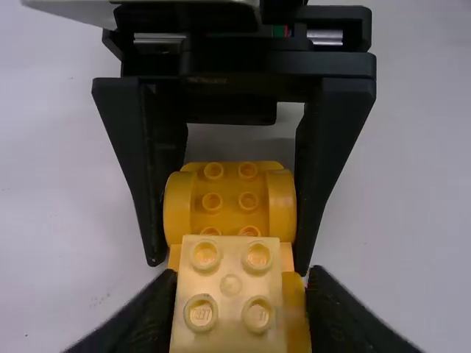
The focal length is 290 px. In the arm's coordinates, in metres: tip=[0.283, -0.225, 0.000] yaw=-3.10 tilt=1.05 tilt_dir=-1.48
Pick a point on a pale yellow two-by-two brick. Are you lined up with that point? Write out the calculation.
Pale yellow two-by-two brick: at (232, 285)
Spot straight below the gripper: (243, 283)
Gap right in the picture ≈ -0.003 m
Gap up in the picture ≈ -0.002 m
Picture right, in the arm's axes = (cos(yaw), sin(yaw)) = (cos(-3.10), sin(-3.10)) = (-0.999, -0.042)
Picture up, in the arm's axes = (-sin(yaw), cos(yaw)) = (0.042, -0.999)
Move = gap right × picture right + gap up × picture up = -0.003 × (-0.999, -0.042) + (-0.002) × (0.042, -0.999) = (0.003, 0.002) m
Target = tip + move = (0.283, -0.225) + (0.003, 0.002) = (0.286, -0.223) m
Length of the move = √(0.003² + 0.002²) = 0.004 m
Lined up (within 0.02 m)? 0.004 < 0.02, so yes
